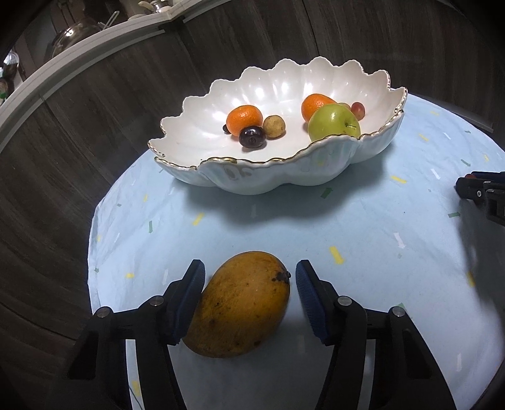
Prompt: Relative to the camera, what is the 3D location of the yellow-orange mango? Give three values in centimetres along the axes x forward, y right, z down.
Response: (8.9, -0.5, 4.4)

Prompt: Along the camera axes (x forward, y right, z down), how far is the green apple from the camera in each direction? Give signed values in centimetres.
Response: (13.4, 6.7, -7.3)

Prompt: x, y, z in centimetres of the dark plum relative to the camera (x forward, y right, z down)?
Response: (19.4, 0.1, -8.3)

